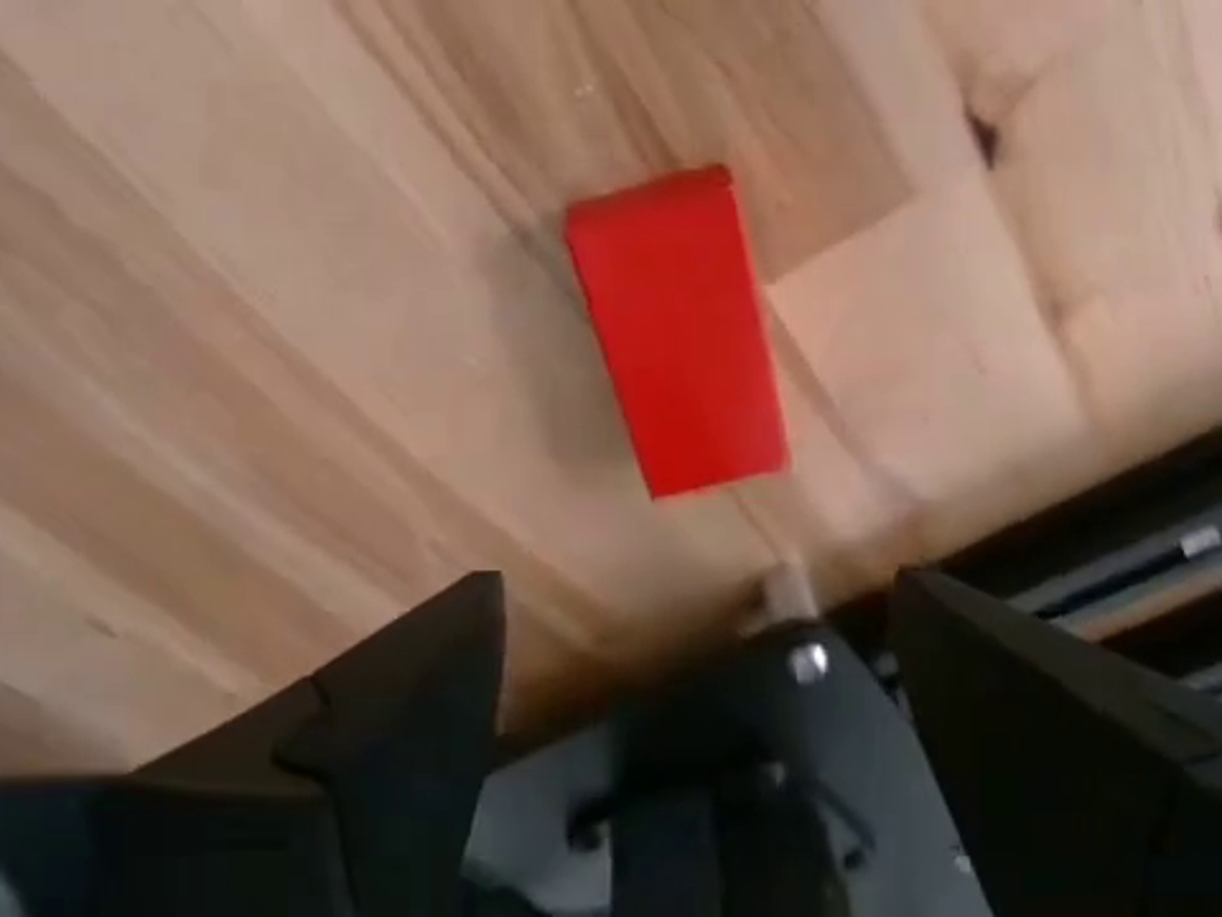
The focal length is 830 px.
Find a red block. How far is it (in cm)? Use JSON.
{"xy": [655, 238], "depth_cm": 14.0}
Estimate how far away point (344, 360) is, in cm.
16.8
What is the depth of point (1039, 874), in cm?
7.4
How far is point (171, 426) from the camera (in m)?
0.175
